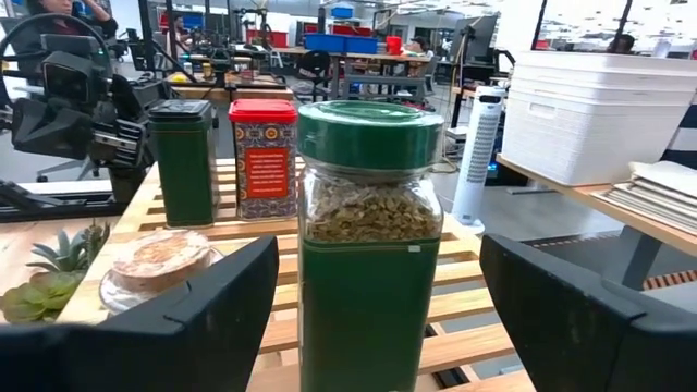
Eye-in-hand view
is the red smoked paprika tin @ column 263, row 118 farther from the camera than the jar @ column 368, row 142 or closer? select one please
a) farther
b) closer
a

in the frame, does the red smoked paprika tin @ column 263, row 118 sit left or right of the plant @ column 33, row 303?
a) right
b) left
a

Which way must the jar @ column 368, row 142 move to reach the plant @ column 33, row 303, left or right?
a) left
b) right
a

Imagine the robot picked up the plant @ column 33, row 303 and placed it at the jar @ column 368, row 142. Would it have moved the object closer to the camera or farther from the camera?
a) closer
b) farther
a

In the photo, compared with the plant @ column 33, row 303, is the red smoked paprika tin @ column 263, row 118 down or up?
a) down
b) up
b

